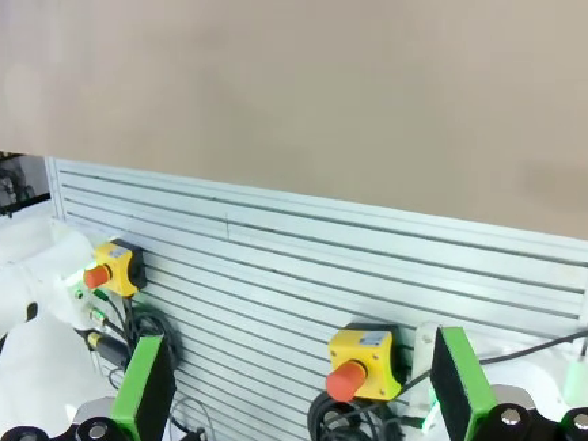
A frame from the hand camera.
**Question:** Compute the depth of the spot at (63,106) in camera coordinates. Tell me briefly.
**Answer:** The distance from the camera to the spot at (63,106) is 61.0 cm.

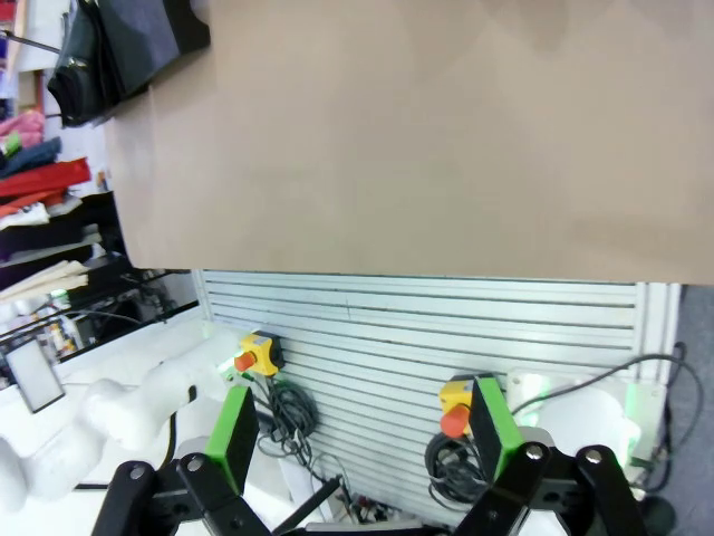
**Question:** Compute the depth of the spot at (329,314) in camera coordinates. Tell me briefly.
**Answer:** The distance from the camera to the spot at (329,314) is 76.2 cm.

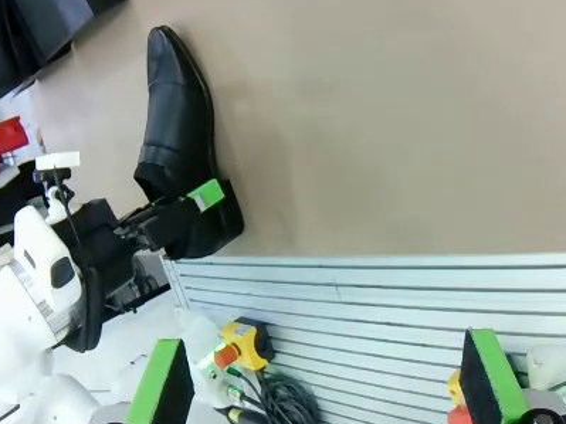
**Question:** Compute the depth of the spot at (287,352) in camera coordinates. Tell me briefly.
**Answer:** The distance from the camera to the spot at (287,352) is 93.1 cm.

